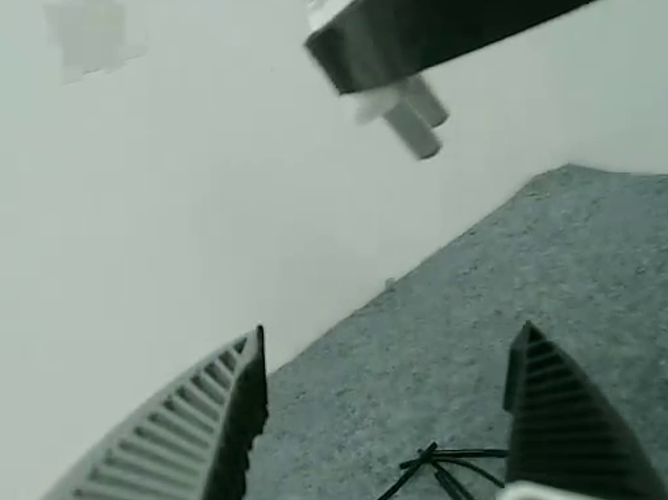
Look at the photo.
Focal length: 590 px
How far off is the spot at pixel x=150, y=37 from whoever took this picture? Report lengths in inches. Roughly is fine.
It's about 20 in away.
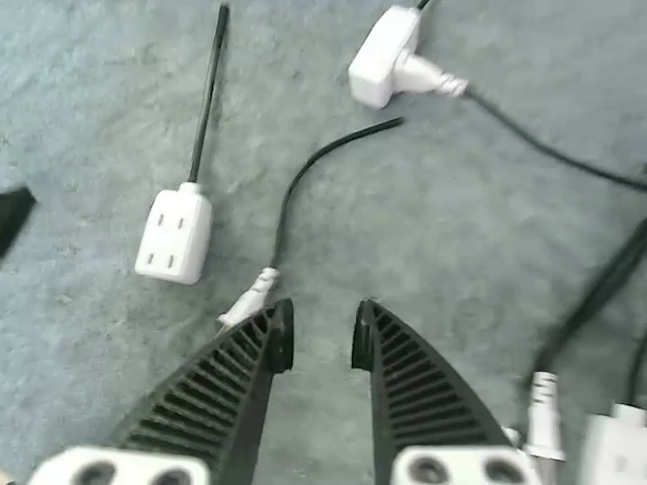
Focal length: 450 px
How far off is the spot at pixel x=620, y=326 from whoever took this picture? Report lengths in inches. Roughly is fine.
It's about 9 in away.
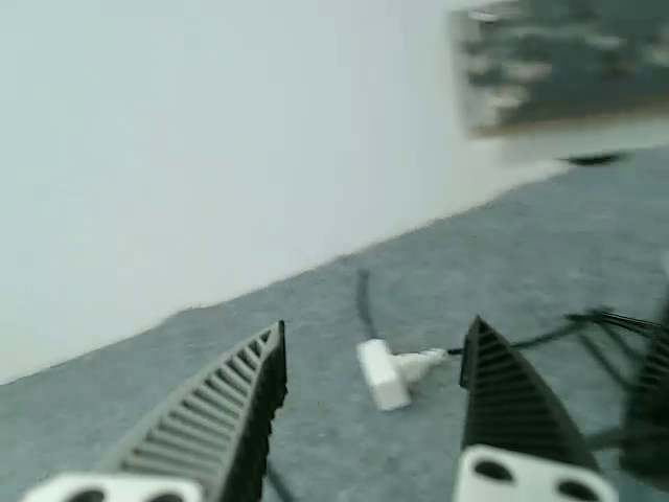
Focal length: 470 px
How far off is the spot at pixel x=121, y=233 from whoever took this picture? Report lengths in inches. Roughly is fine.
It's about 18 in away.
